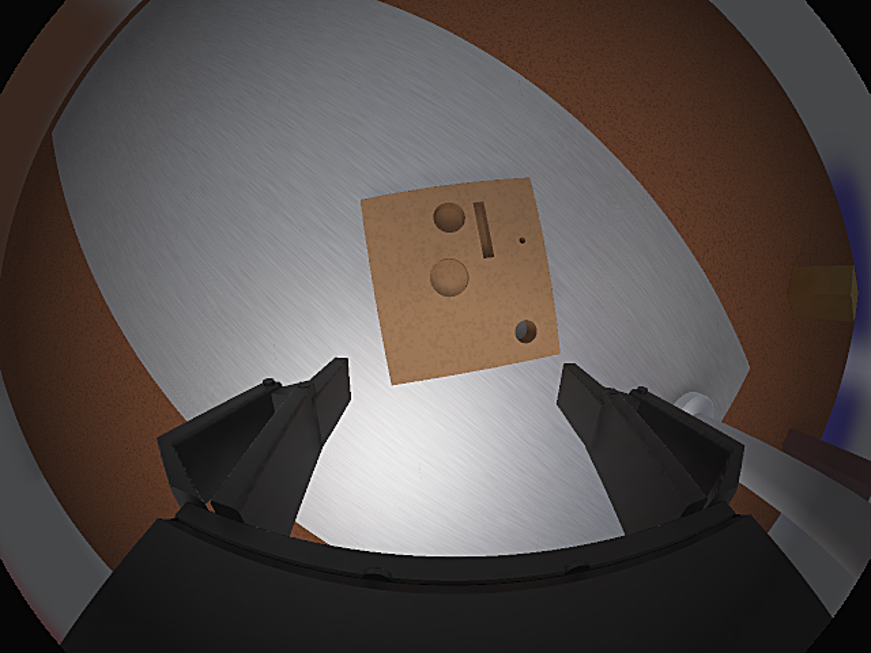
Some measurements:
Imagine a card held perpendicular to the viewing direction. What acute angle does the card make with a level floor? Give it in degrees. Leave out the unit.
5

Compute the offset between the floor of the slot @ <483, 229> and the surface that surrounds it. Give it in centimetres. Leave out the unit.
1.4

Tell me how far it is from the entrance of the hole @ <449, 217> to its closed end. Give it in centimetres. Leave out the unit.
1.6

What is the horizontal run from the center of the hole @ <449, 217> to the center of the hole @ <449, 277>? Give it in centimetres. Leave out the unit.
4.8

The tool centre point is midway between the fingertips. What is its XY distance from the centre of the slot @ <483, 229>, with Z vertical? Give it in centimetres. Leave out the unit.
10.0

